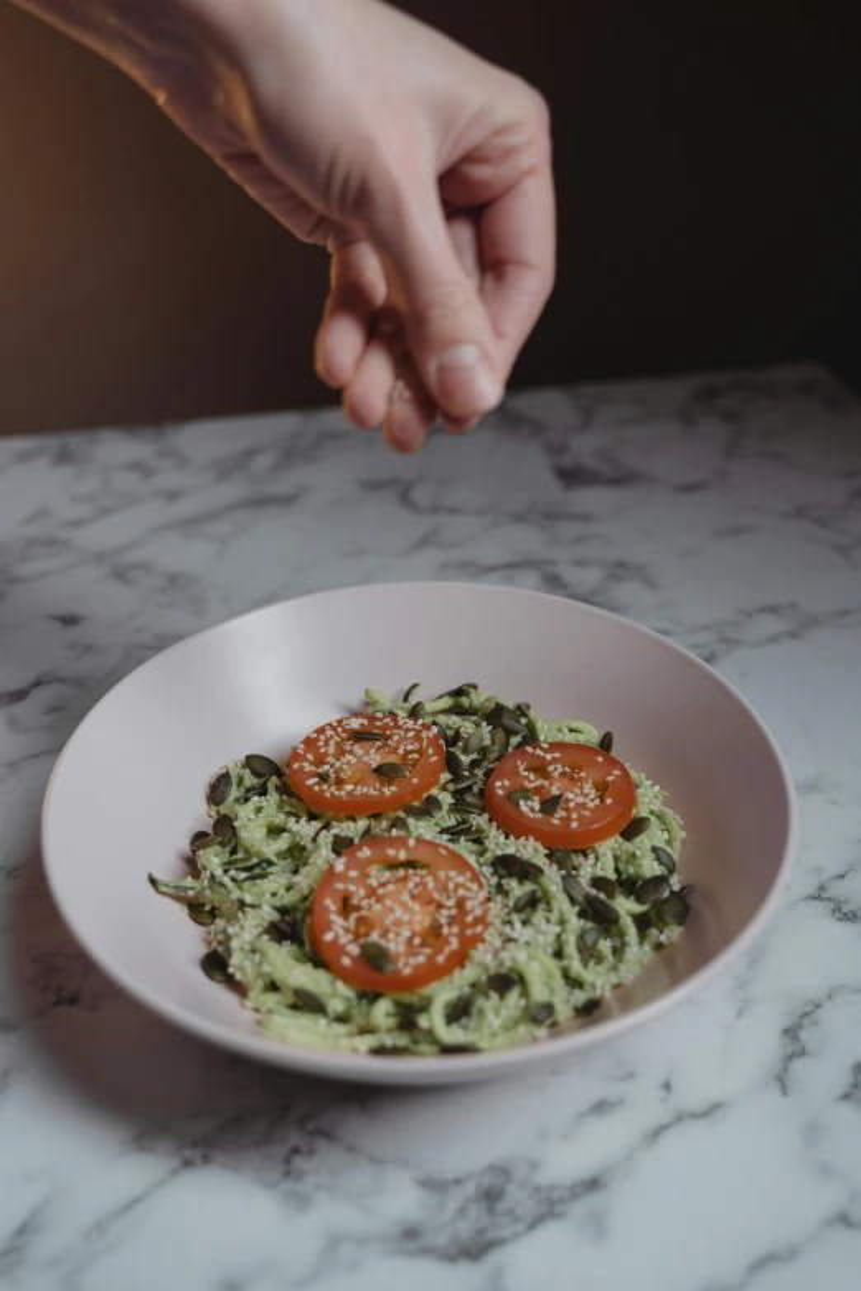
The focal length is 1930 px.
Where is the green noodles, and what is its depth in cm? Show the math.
Position in the image: (522, 924)
Edge pixels: (165, 894), (685, 899)
Span in the image = √((685 − 165)² + (899 − 894)²) = 520 px
Physical span ≈ 15.3 cm
Distance from the camera = focal length × physical span / span in the image = 1930 × 15.3 / 520 = 56.8 cm
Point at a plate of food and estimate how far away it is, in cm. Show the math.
Position in the image: (419, 828)
Edge pixels: (43, 841), (789, 815)
Span in the image = √((789 − 43)² + (841 − 815)²) = 746 px
Physical span ≈ 23.1 cm
Distance from the camera = focal length × physical span / span in the image = 1930 × 23.1 / 746 = 59.8 cm
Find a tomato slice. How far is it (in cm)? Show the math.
Position in the image: (398, 914)
Edge pixels: (312, 935), (485, 891)
Span in the image = √((485 − 312)² + (935 − 891)²) = 179 px
Physical span ≈ 5.1 cm
Distance from the camera = focal length × physical span / span in the image = 1930 × 5.1 / 179 = 55.0 cm
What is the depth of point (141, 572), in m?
0.813
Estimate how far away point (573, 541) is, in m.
0.838
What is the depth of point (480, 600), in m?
0.684
